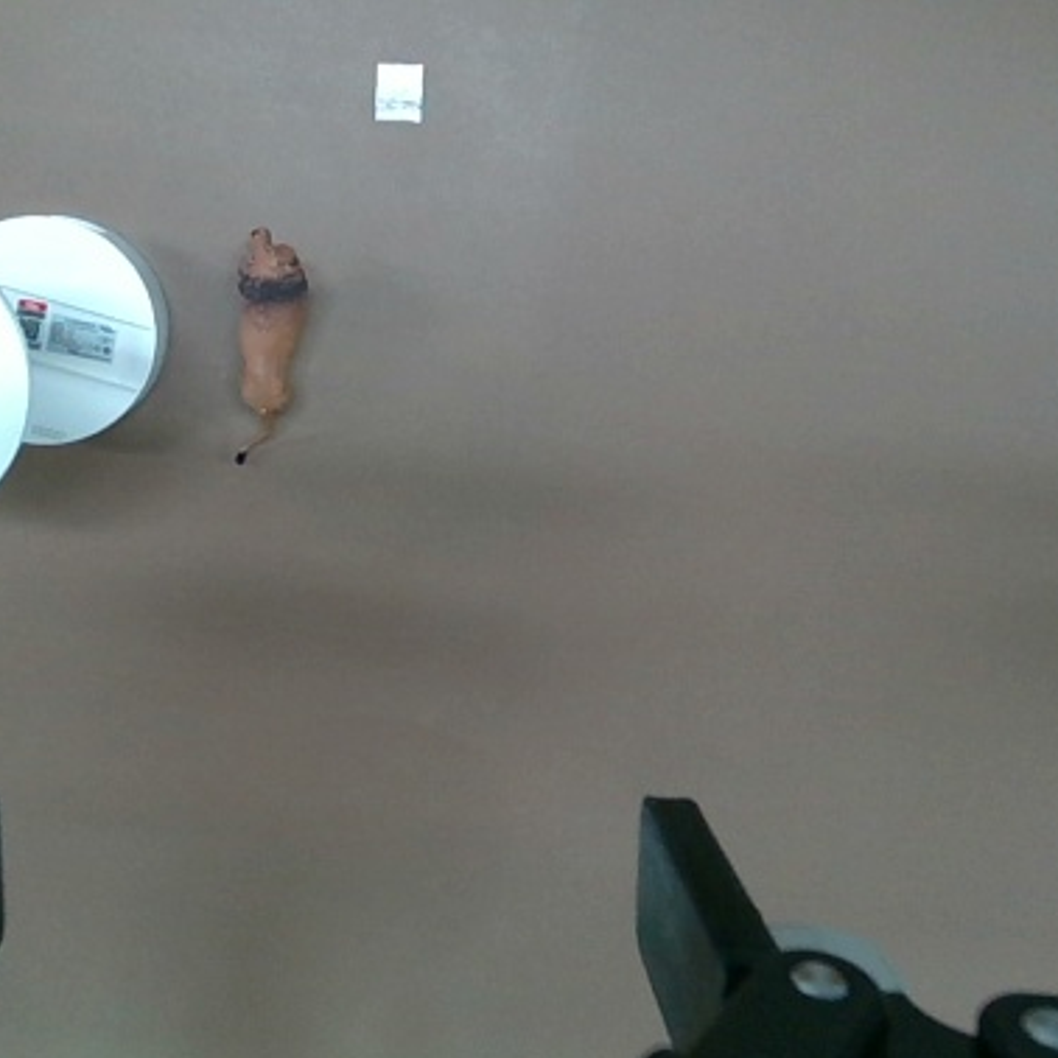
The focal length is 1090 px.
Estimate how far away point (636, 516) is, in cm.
61.0
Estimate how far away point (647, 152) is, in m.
0.58
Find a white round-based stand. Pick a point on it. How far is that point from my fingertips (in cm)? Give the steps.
Where the fingertips would meet: pixel (324, 822), depth: about 16.4 cm
White round-based stand: pixel (82, 289), depth: about 55.2 cm
Forward = object depth - fingertip depth = 55.2 - 16.4 = 38.8 cm
Right of the fingertips: about -14.7 cm
Down from the fingertips: about -12.5 cm
Total distance = sqrt(forward^2 + right^2 + down^2) = sqrt(38.8^2 + (-14.7)^2 + (-12.5)^2) = 43.3 cm
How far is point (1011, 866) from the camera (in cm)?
65.3
